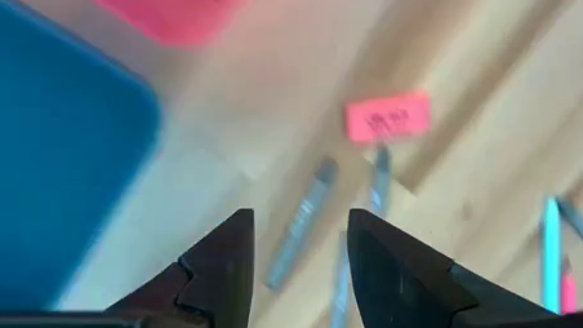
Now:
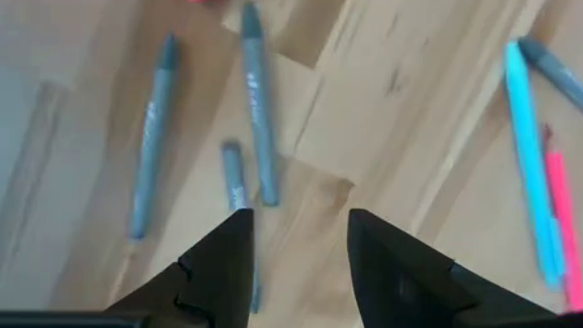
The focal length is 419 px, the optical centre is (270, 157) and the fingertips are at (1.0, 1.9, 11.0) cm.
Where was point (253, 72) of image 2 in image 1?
[378, 192]
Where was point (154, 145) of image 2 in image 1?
[302, 230]
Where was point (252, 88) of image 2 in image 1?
[374, 203]
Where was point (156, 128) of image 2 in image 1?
[307, 219]
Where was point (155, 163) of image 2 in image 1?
[299, 242]
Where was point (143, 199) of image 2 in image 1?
[285, 264]
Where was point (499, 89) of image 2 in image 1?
[537, 228]
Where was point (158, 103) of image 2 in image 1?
[311, 202]
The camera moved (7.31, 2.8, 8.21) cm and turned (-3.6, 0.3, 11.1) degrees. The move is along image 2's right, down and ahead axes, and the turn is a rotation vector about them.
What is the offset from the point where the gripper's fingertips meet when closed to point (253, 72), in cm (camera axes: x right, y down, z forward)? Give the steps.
Same point in image 1: (378, 192)
Lens distortion: small
With the camera's turn undone = (378, 192) rotated by (3.6, -0.3, -11.1) degrees = (378, 145)
Shift in x = 378 - 253 = 125 px
Pixels from centre = 378 - 270 = 108 px
Depth = (focal length * move right - pixels from centre * move ahead) / shift = (419 * 7.31 - 108 * 8.21) / 125 = (3062.89 - 886.68) / 125 = 2176.21 / 125 = 17.4 cm
Right of the camera = (x - centre x) * depth / focal length = (253 - 270) * 17.4 / 419 = -0.7 cm
Down from the camera = (y - centre y) * depth / focal length = (72 - 157) * 17.4 / 419 = -3.5 cm
From the fingertips = (right, down, depth) - fingertips = (-0.7, -3.5, 17.4) - (1.0, 1.9, 11.0) = (-1.7, -5.4, 6.4) cm
Between the fingers? no
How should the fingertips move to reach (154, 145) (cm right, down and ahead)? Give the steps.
Same point in image 1: (302, 230)
Lens distortion: small
With the camera's turn undone = (302, 230) rotated by (3.6, -0.3, -11.1) degrees = (310, 196)
Shift in x = 310 - 154 = 156 px
Pixels from centre = 310 - 270 = 40 px
Depth = (focal length * move right - pixels from centre * move ahead) / shift = (419 * 7.31 - 40 * 8.21) / 156 = (3062.89 - 328.4) / 156 = 2734.49 / 156 = 17.5 cm
Right of the camera = (x - centre x) * depth / focal length = (154 - 270) * 17.5 / 419 = -4.8 cm
Down from the camera = (y - centre y) * depth / focal length = (145 - 157) * 17.5 / 419 = -0.5 cm
From the fingertips = (right, down, depth) - fingertips = (-4.8, -0.5, 17.5) - (1.0, 1.9, 11.0) = (-5.8, -2.4, 6.5) cm
Between the fingers? no
